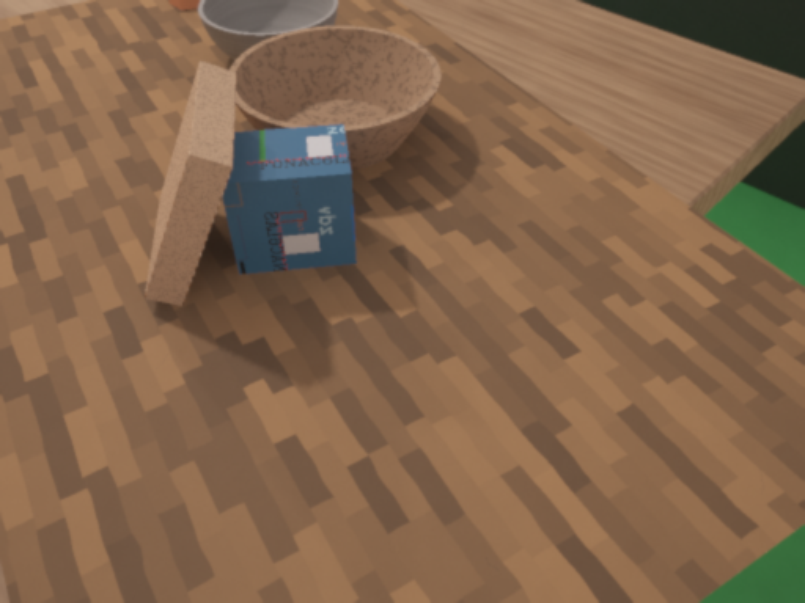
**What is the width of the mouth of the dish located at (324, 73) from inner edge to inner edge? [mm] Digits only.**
122

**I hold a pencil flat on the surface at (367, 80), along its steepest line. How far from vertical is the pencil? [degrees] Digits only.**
32

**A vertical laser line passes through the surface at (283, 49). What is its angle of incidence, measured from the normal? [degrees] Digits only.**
68

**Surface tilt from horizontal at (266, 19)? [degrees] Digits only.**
50

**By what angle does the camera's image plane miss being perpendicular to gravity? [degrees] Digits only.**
44

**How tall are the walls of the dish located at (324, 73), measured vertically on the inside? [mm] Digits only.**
41

